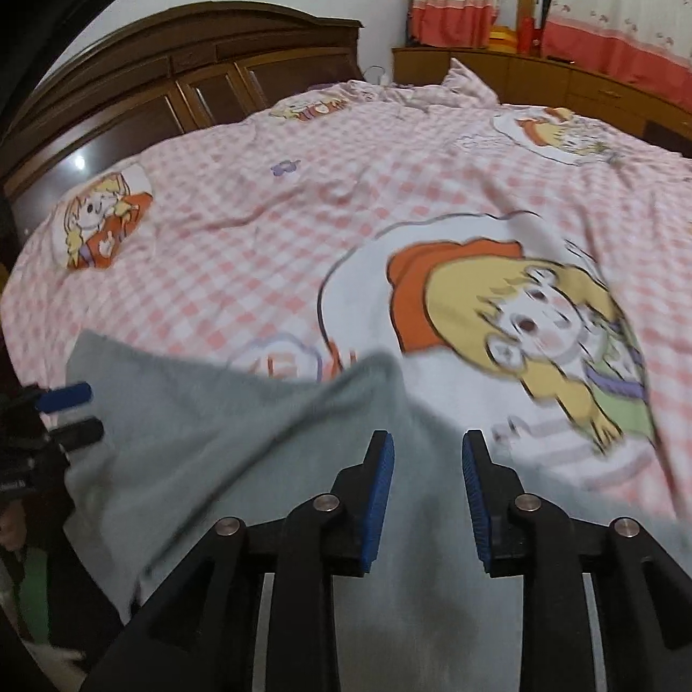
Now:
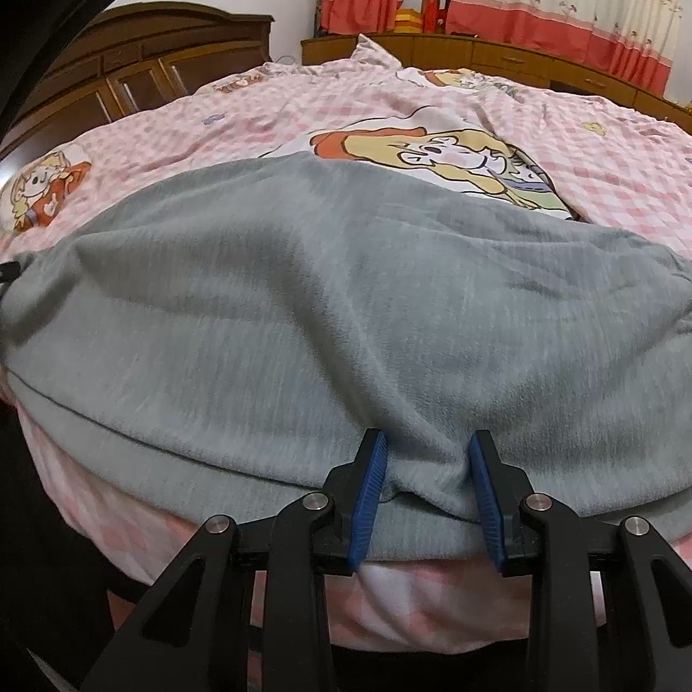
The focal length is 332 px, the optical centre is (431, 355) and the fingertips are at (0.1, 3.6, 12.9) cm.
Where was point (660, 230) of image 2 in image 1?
out of view
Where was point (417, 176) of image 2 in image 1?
[504, 403]
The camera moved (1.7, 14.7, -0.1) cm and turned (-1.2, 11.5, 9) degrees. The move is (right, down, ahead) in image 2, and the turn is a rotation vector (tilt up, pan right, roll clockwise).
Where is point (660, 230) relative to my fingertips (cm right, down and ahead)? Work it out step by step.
Same point in image 1: out of view, so can't triangulate
Depth by eye ≈ 22.7 cm
Right of the camera ≈ 20.3 cm
Down from the camera ≈ -11.1 cm
Offset = (right, down, depth) - fingertips = (20.3, -11.1, 22.7) - (0.1, 3.6, 12.9) = (20.2, -14.7, 9.8) cm
Between the fingers? no
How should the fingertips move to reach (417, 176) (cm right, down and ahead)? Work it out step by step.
Same point in image 1: (504, 403)
Lens distortion: too large to triangulate
Depth by eye ≈ 21.6 cm
Right of the camera ≈ -1.0 cm
Down from the camera ≈ -13.0 cm
Offset = (right, down, depth) - fingertips = (-1.0, -13.0, 21.6) - (0.1, 3.6, 12.9) = (-1.1, -16.6, 8.7) cm
Between the fingers? no
